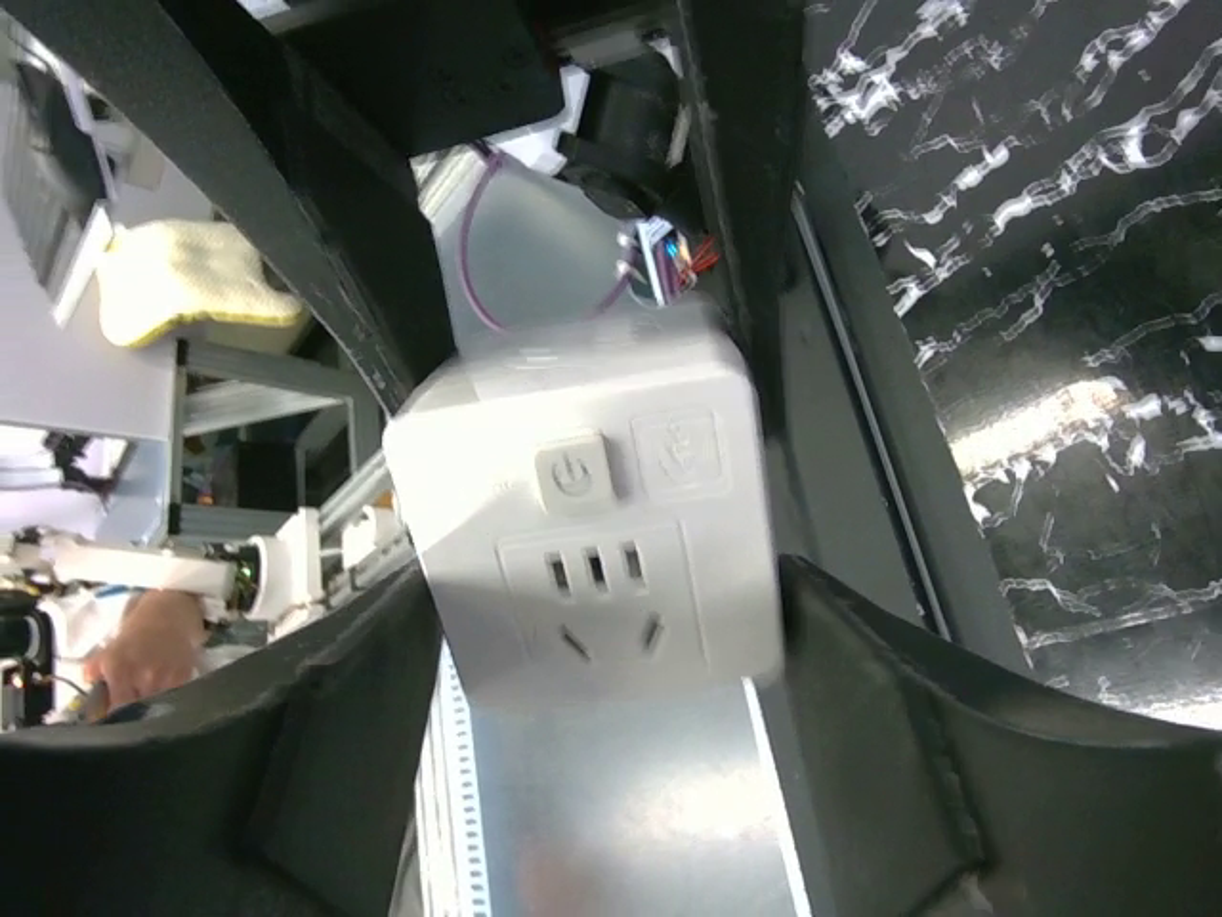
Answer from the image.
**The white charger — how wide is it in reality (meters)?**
0.057 m

